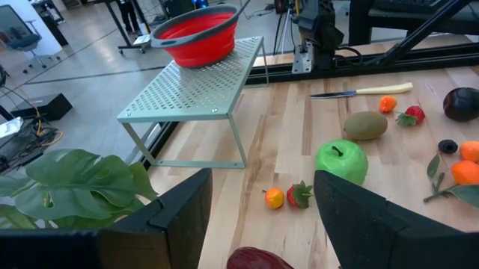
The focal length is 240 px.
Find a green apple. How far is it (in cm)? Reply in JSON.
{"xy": [341, 159], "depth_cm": 33.9}
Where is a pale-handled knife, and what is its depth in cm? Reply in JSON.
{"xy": [394, 89], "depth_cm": 51.7}
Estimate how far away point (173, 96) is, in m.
0.447
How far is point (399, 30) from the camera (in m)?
0.781
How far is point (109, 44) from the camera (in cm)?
470.0
